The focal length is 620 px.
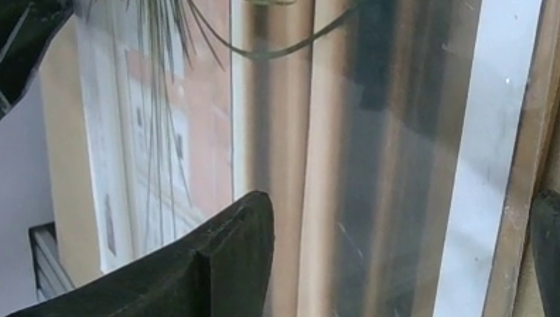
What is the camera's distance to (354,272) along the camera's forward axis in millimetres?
214

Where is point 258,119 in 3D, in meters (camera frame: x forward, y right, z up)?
(0.240, -0.007, 0.015)

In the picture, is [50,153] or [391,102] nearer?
[391,102]

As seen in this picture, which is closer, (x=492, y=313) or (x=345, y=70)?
(x=492, y=313)

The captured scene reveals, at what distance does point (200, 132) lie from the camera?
0.28 meters

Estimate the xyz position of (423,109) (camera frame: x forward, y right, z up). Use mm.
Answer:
(166, 40, 13)

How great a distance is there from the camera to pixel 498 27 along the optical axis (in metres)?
0.14

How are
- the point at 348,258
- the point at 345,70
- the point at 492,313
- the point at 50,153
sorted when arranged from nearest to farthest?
the point at 492,313 → the point at 345,70 → the point at 348,258 → the point at 50,153

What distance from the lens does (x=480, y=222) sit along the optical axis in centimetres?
16.0

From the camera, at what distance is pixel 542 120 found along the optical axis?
0.14 m

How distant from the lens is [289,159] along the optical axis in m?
0.23

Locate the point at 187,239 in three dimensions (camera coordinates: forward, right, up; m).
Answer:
(0.117, -0.016, -0.015)

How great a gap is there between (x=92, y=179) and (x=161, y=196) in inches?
3.99

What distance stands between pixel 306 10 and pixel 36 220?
480 mm

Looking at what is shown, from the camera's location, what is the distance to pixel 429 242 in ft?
0.58

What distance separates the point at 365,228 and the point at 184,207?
5.39 inches

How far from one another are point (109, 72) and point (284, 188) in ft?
0.53

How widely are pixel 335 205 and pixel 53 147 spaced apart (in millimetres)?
342

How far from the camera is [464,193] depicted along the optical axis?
161mm

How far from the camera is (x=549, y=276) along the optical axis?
0.406 feet

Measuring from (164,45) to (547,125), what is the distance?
19.5cm

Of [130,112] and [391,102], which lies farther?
[130,112]

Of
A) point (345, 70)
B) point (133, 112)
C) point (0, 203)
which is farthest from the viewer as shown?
point (0, 203)
